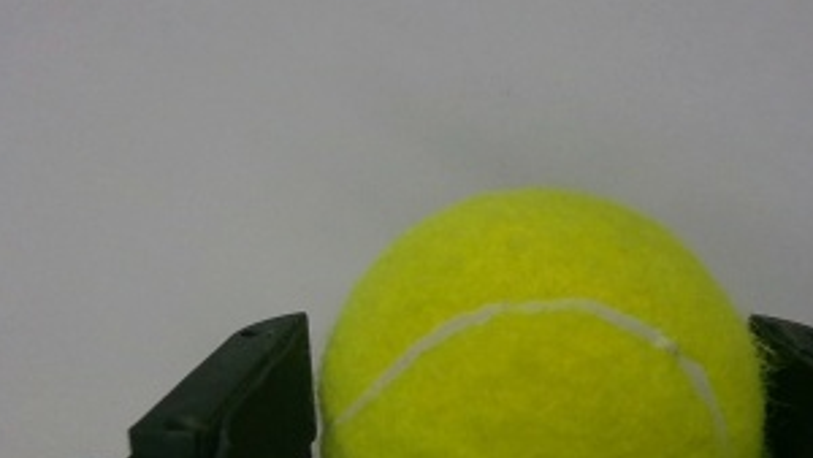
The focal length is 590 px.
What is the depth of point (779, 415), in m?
0.083
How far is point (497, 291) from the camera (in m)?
0.058
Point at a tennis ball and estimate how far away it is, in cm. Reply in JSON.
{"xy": [543, 394], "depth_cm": 5.7}
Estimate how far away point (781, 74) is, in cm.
15.7
